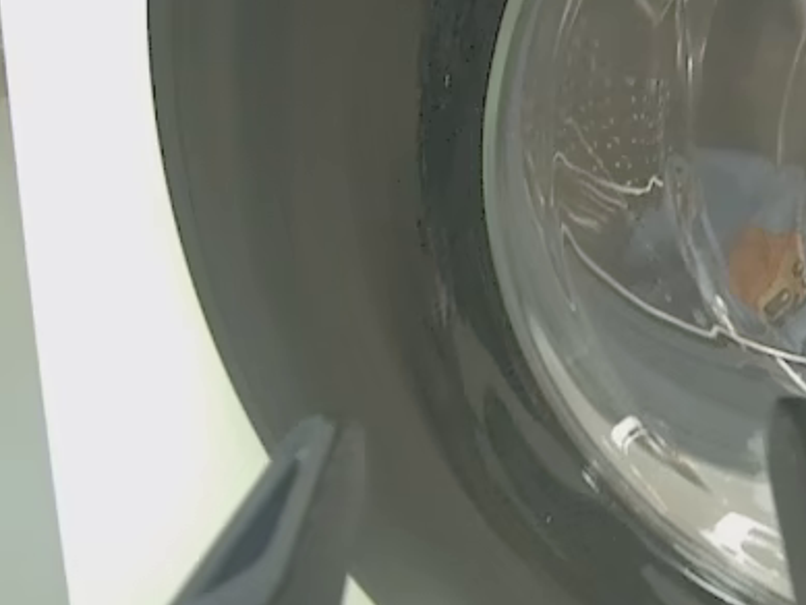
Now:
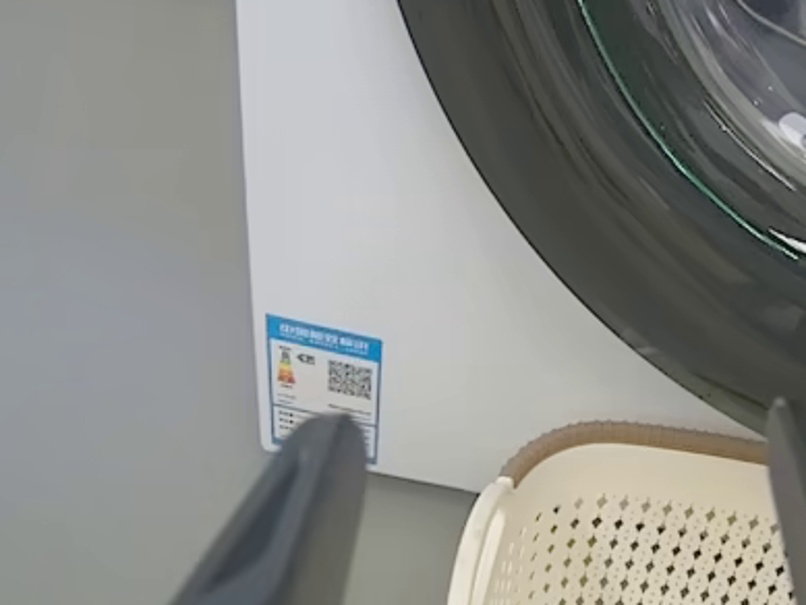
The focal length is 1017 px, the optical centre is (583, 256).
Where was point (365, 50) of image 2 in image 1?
[197, 391]
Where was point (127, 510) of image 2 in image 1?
out of view
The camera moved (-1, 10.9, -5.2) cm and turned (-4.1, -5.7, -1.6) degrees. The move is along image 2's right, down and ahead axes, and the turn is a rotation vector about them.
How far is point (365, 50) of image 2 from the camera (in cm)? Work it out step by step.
In image 1: (197, 391)
Lens distortion: small
Corrected for the turn = (197, 391) rotated by (4.1, 5.7, 1.6) degrees = (309, 305)
Disparity in y = 305 - 50 = 255 px
Pixels from centre = 305 - 256 = 49 px
Depth = (focal length * move down - pixels from centre * move ahead) / disparity = (1017 * 10.9 - 49 * (-5.2)) / 255 = (11085.3 - (-254.8)) / 255 = 11340.1 / 255 = 44.5 cm
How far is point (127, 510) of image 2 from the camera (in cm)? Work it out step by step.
In image 1: out of view, so can't triangulate
Depth by eye: about 58.2 cm
